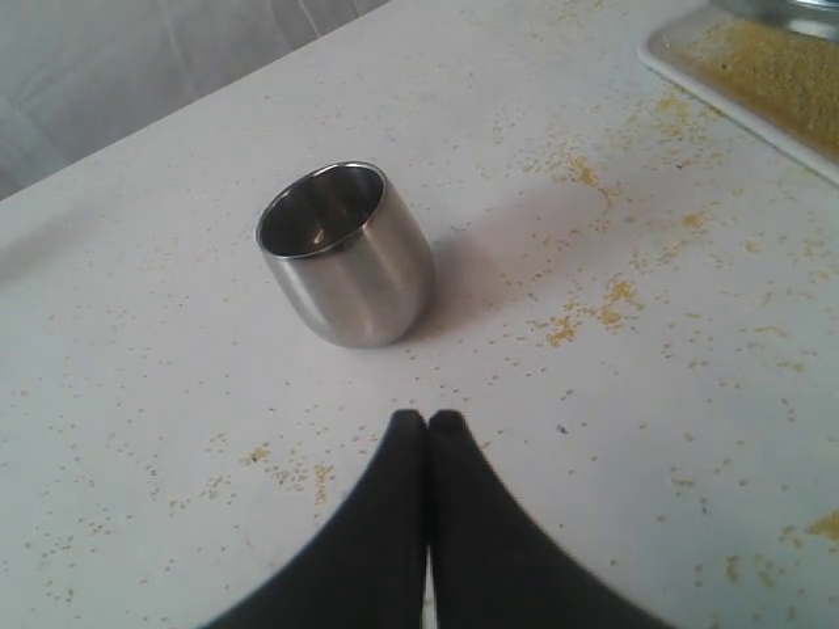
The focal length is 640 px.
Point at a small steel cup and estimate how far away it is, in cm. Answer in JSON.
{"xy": [342, 243], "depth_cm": 27.6}
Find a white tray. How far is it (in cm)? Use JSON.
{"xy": [674, 38], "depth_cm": 43.2}
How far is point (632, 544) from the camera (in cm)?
22.2
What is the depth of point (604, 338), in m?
0.28
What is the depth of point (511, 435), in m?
0.27
